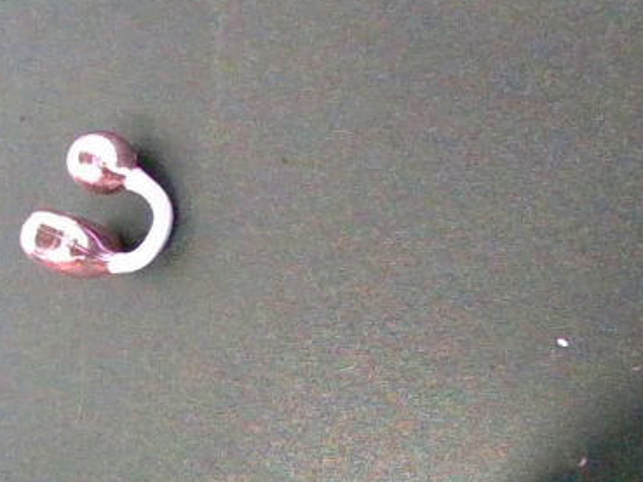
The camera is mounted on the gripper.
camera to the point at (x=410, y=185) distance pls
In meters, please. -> 0.129 meters
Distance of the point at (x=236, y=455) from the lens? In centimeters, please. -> 14.8 centimeters
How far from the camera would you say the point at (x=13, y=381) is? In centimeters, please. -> 18.3 centimeters
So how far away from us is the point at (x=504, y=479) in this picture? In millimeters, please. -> 118 millimeters
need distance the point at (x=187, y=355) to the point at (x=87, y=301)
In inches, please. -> 1.1 inches
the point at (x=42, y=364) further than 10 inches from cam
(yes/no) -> no
